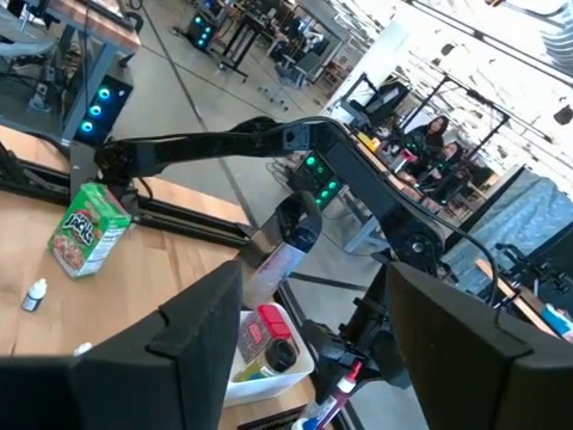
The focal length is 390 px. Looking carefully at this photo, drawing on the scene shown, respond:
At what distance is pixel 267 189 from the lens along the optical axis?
3.702m

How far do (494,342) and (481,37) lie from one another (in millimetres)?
4984

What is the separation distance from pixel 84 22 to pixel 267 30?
4.158 metres

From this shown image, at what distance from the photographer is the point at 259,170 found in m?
3.937

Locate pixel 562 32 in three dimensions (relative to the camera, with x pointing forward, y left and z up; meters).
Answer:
(3.538, -2.532, 1.668)

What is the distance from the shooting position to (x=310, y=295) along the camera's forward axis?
8.684 feet

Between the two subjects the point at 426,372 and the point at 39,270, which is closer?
the point at 426,372

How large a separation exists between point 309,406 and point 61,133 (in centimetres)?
195.6

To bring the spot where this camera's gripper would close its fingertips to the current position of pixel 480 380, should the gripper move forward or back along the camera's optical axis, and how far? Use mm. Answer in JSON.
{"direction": "back", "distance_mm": 43}

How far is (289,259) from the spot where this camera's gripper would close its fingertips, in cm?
59.5

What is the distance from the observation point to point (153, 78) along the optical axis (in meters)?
3.881

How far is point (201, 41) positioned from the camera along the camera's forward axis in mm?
5509

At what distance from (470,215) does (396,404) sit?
3.423 m

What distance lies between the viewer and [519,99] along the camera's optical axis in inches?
175.64

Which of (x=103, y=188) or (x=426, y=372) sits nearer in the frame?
(x=426, y=372)

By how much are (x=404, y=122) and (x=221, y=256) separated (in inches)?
154.53

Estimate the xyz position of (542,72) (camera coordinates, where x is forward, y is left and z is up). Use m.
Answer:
(3.914, -2.594, 1.446)

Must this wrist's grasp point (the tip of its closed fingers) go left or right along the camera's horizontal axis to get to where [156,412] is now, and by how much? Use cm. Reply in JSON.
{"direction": "left", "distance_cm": 2.6}

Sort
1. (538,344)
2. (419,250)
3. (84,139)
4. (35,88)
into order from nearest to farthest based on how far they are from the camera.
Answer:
(538,344) → (419,250) → (35,88) → (84,139)

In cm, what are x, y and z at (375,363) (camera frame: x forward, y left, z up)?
(50.5, -11.6, -19.3)

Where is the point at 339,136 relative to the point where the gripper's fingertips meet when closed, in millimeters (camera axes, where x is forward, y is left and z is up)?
(407, -61, 122)

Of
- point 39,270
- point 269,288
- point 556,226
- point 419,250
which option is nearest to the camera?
point 419,250

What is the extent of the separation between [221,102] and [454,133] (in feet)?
8.741

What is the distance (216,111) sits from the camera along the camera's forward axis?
4.151m

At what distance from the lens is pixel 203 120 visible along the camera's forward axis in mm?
3729

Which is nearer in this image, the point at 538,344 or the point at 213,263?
the point at 538,344

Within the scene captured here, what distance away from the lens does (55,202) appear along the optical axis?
0.651 m
